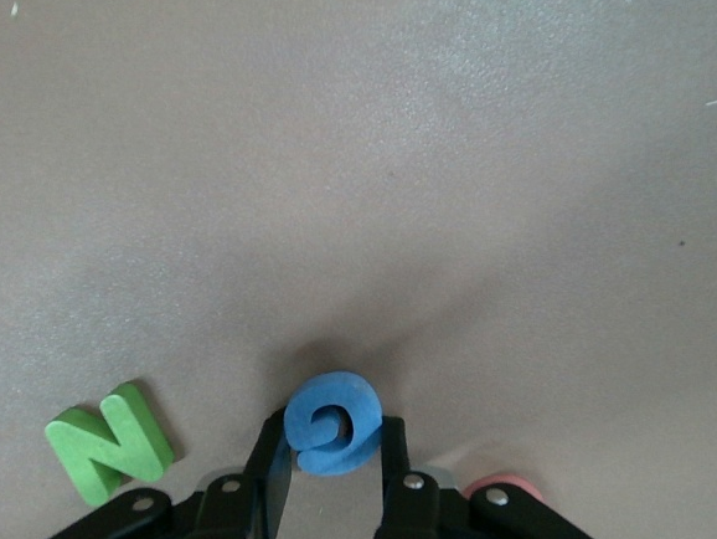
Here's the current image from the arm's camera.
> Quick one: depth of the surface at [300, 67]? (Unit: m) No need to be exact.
0.14m
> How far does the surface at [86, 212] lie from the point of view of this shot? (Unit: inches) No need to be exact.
6in
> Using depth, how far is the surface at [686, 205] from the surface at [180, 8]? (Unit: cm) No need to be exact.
16cm
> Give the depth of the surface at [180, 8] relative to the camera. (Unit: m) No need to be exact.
0.14m
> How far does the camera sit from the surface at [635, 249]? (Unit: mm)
146mm
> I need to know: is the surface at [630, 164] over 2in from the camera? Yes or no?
Yes
